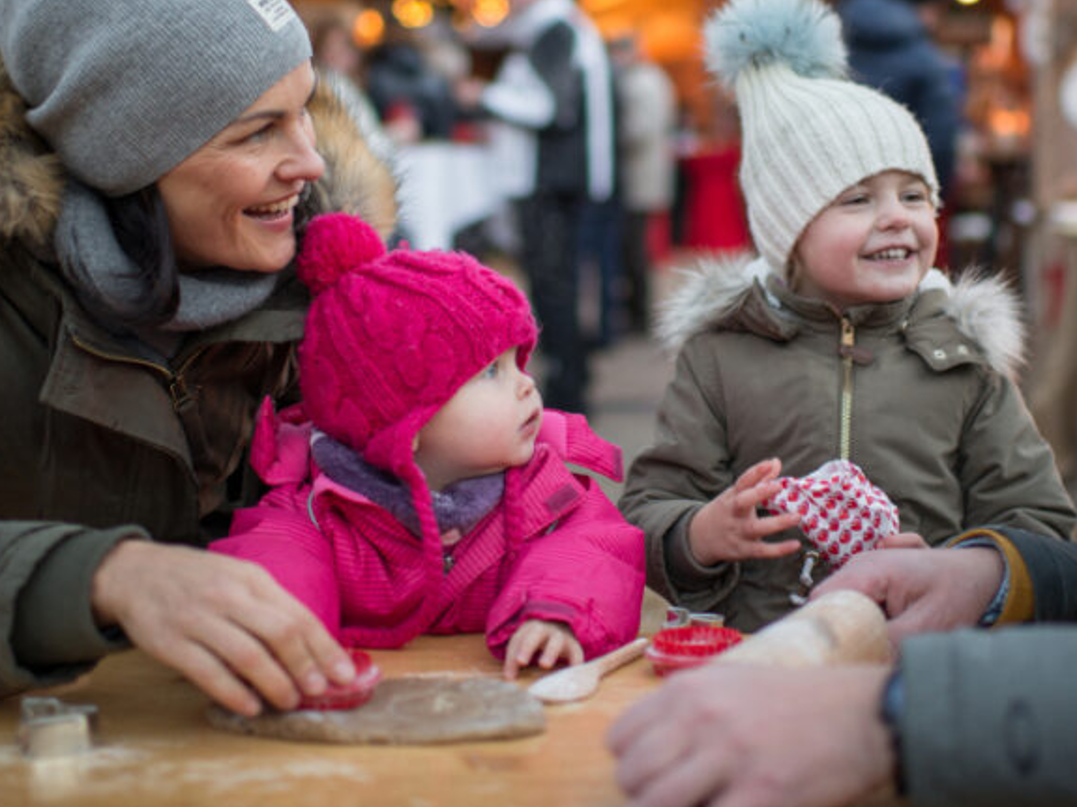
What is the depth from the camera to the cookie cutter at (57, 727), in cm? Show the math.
Opposite edges: (18, 726), (95, 726)
True span across the view ≈ 7.8 cm
Span in the image = 95 - 18 = 77 px
Focal length ≈ 1490 px
Depth = focal length × true span / span in the image = 1490 × 7.8 / 77 = 150.9 cm
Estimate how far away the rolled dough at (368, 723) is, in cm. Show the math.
Opposite edges: (209, 710), (544, 708)
True span across the view ≈ 34.5 cm
Span in the image = √((544 - 209)² + (710 - 708)²) = 335 px
Depth = focal length × true span / span in the image = 1490 × 34.5 / 335 = 153.4 cm
